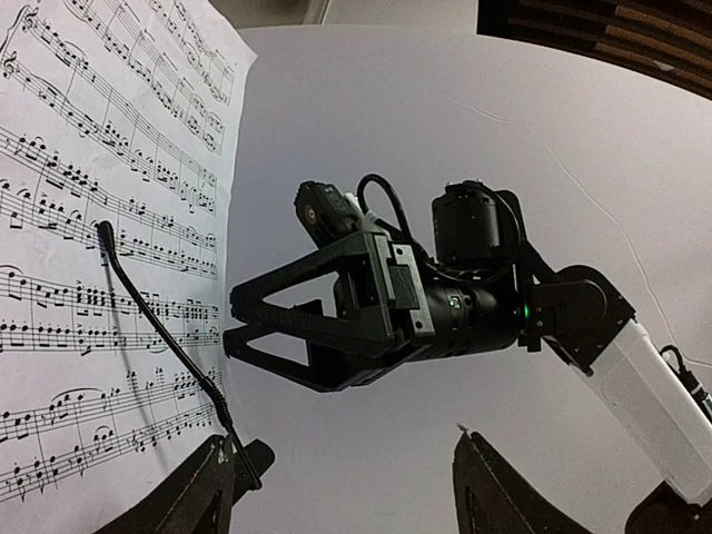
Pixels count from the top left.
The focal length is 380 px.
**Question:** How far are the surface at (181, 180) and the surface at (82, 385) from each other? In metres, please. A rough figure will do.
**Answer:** Between the surface at (181, 180) and the surface at (82, 385), the distance is 0.13 metres.

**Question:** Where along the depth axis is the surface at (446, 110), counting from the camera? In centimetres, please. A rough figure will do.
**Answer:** The distance between the lens and the surface at (446, 110) is 47 centimetres.

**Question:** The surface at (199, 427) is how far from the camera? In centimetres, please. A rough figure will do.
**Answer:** From the viewpoint of this photo, the surface at (199, 427) is 18 centimetres away.

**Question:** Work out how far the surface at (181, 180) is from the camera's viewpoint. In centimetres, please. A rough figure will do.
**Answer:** From the viewpoint of this photo, the surface at (181, 180) is 19 centimetres away.

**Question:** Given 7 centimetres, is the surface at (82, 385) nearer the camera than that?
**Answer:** no

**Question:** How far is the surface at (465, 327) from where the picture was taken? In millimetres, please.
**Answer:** The surface at (465, 327) has a depth from the camera of 231 millimetres.

